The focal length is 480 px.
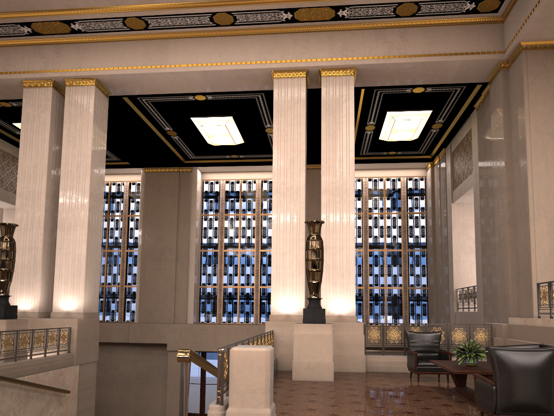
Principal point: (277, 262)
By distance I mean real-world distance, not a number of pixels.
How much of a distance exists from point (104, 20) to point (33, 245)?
16.6 feet

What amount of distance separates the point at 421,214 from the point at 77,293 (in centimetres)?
1185

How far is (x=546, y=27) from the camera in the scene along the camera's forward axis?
8.67 m

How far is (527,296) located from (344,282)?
11.2ft

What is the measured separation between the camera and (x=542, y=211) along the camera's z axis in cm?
882

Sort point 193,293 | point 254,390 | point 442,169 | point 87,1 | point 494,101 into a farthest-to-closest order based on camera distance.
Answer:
point 193,293
point 442,169
point 494,101
point 87,1
point 254,390

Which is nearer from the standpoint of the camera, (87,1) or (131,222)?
(87,1)

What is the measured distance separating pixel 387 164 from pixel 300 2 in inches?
326

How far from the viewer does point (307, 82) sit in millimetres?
10700

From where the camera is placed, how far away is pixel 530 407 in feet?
15.1

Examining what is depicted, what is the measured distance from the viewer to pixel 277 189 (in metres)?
10.1

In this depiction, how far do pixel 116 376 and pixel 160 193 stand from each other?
6.83 meters

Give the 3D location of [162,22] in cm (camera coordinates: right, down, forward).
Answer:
(-243, -509, 1012)

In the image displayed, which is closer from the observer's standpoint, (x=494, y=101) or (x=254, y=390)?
(x=254, y=390)

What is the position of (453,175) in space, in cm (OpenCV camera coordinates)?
(535, -265, 1442)

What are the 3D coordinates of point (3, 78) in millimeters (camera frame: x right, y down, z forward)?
(-6215, -4188, 10832)

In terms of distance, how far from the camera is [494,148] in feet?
33.7

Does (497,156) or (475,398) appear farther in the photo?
(497,156)

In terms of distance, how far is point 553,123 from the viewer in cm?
896

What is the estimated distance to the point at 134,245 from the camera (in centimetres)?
1799

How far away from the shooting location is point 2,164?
1479cm

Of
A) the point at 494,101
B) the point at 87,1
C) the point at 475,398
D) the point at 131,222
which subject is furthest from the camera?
the point at 131,222

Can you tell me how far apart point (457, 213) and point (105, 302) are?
41.8 feet
